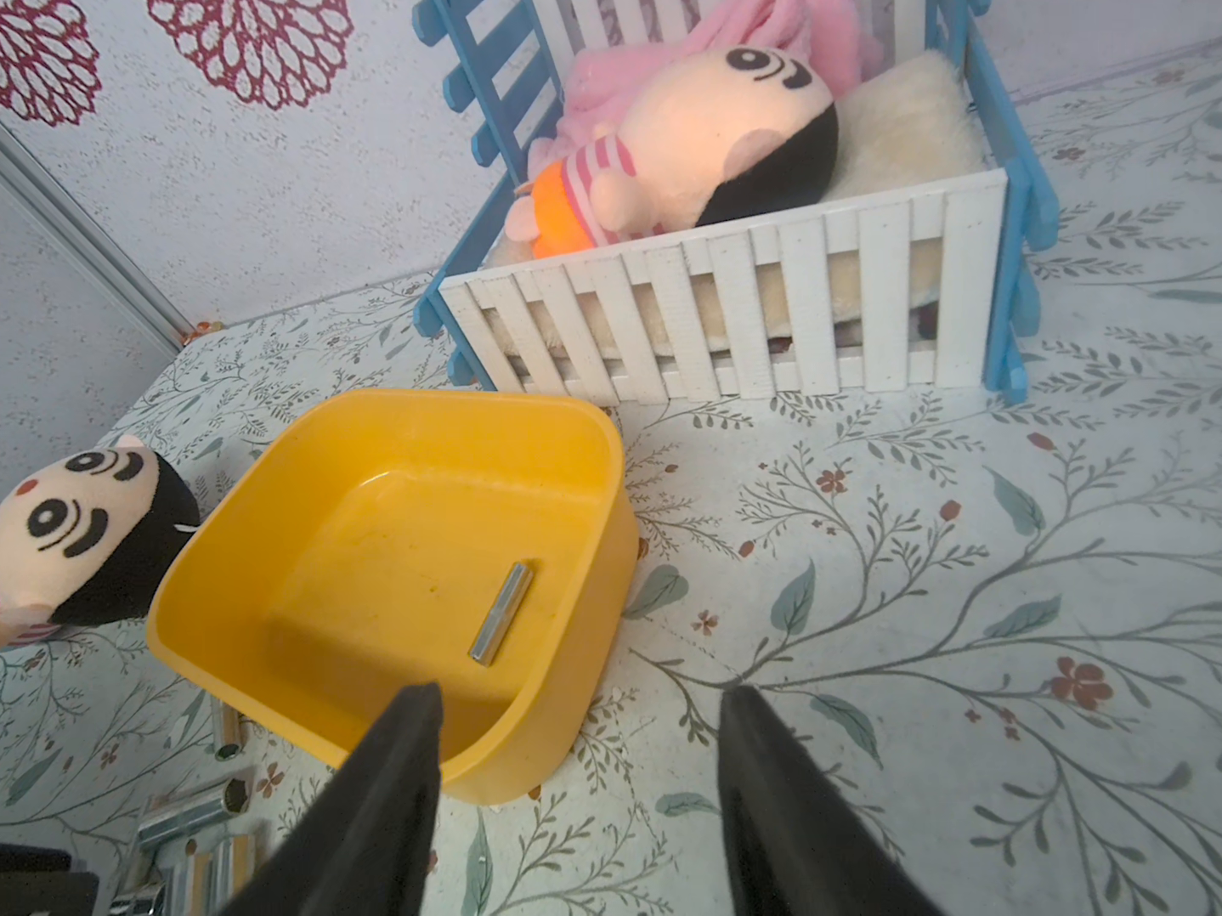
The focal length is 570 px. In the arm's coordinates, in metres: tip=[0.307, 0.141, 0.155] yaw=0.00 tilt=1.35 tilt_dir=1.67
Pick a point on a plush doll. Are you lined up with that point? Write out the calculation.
Plush doll: at (69, 556)
Where the gripper would land if it went straight down: (744, 911)
Error right in the image ≈ -0.360 m
Error up in the image ≈ 0.160 m
Image right, in the arm's axes = (cos(yaw), sin(yaw)) = (cos(0.00), sin(0.00)) = (1.000, 0.000)
Image up, in the arm's axes = (-sin(yaw), cos(yaw)) = (0.000, 1.000)
Move = error right · image right + error up · image up = -0.360 · (1.000, 0.000) + 0.160 · (0.000, 1.000) = (-0.360, 0.160) m
New position = tip + move = (0.307, 0.141) + (-0.360, 0.160) = (-0.053, 0.301) m
Distance to move = √((-0.360)² + 0.160²) = 0.394 m
Lined up (within 0.02 m)? 0.394 ≥ 0.02, so no
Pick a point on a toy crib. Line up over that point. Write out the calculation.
Toy crib: at (987, 217)
Where the gripper would land if it went straight down: (744, 911)
Error right in the image ≈ 0.149 m
Error up in the image ≈ 0.173 m
Image right, in the arm's axes = (cos(yaw), sin(yaw)) = (cos(0.00), sin(0.00)) = (1.000, 0.000)
Image up, in the arm's axes = (-sin(yaw), cos(yaw)) = (0.000, 1.000)
Move = error right · image right + error up · image up = 0.149 · (1.000, 0.000) + 0.173 · (0.000, 1.000) = (0.149, 0.173) m
New position = tip + move = (0.307, 0.141) + (0.149, 0.173) = (0.456, 0.314) m
Distance to move = √(0.149² + 0.173²) = 0.228 m
Lined up before moving (within 0.02 m)? 0.228 ≥ 0.02, so no
